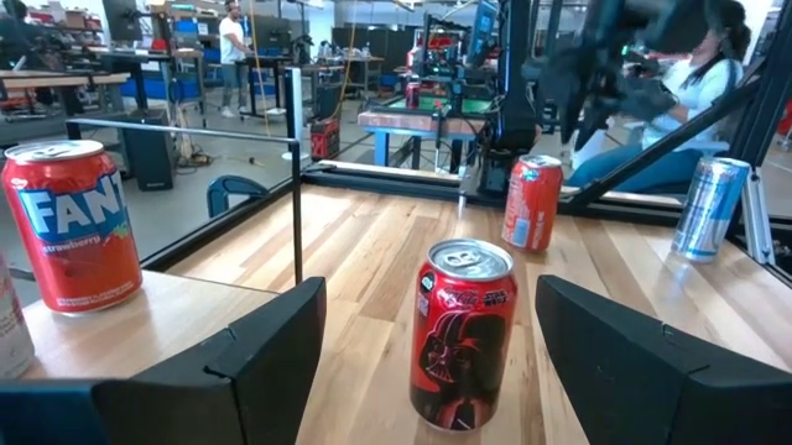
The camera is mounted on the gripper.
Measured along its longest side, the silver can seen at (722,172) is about 5.4 inches.
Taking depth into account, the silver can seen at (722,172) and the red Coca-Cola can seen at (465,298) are 18.2 inches apart.
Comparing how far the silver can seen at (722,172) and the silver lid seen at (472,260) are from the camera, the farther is the silver can.
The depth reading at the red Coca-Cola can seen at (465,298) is 9.1 inches.
